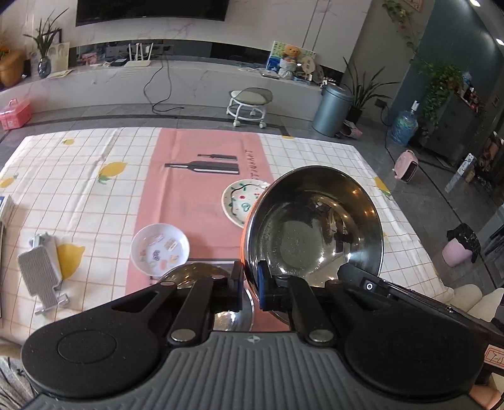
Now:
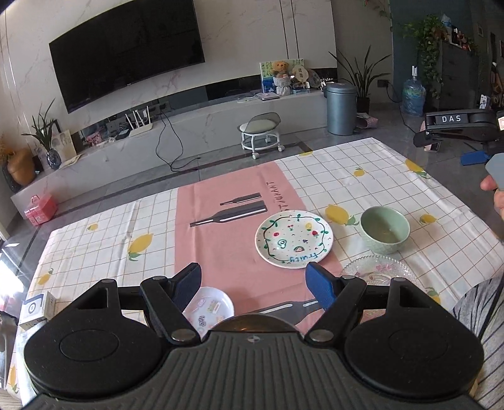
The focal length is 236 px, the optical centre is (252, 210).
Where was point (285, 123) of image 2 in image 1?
[275, 103]
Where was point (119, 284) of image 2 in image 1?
[82, 203]
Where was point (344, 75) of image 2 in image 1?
[348, 83]
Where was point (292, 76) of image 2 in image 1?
[299, 64]
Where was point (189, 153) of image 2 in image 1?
[175, 100]
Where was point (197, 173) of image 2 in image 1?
[175, 121]
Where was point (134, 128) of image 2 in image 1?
[132, 59]
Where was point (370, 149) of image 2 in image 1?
[347, 156]
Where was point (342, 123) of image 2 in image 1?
[328, 123]
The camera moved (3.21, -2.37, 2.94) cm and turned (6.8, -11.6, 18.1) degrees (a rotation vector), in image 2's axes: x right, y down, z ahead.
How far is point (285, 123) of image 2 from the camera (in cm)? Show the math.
Same point in image 1: (275, 103)
Lens distortion: too large to triangulate
Depth by eye ≈ 179.4 cm
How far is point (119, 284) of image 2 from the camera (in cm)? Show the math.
Same point in image 1: (82, 203)
Lens distortion: too large to triangulate
Depth by eye ≈ 41.5 cm
